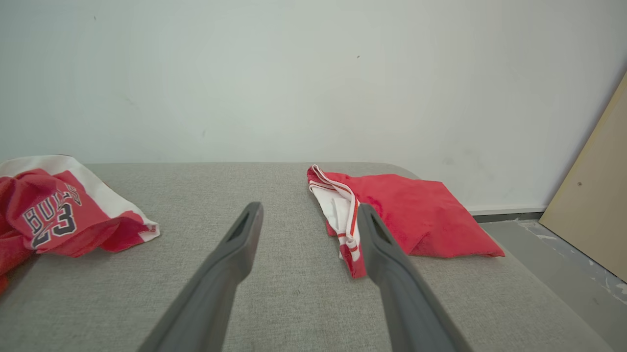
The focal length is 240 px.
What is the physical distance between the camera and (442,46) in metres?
0.598

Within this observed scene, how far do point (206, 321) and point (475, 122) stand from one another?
0.861 metres

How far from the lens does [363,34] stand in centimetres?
56.1

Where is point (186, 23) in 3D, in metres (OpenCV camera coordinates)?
(-0.267, -0.326, 0.500)

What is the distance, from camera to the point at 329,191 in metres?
0.311

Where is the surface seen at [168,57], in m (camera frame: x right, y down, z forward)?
(-0.318, -0.265, 0.523)

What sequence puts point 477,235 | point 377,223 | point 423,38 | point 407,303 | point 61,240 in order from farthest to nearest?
point 423,38, point 477,235, point 61,240, point 377,223, point 407,303

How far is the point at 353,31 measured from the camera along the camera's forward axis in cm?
55.5

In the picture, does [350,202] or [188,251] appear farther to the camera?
[350,202]

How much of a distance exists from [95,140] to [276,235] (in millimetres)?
605

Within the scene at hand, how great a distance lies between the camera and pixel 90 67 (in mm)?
506

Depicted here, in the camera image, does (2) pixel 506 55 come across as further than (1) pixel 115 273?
Yes

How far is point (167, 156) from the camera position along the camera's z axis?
623 millimetres

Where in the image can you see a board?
[593, 196]

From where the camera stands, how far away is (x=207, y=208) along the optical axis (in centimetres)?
29.2

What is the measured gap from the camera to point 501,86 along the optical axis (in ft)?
2.214

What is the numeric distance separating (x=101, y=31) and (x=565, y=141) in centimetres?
138.5

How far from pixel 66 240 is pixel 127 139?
1.643ft
